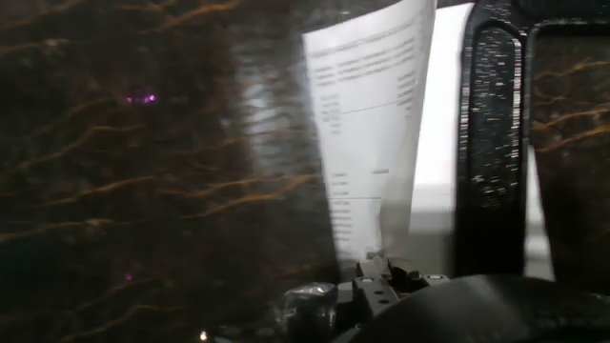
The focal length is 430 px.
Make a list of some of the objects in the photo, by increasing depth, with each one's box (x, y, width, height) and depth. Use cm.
1. black plastic frame: [454, 0, 156, 276], 29.0 cm
2. white paper sheet: [402, 4, 151, 275], 31.1 cm

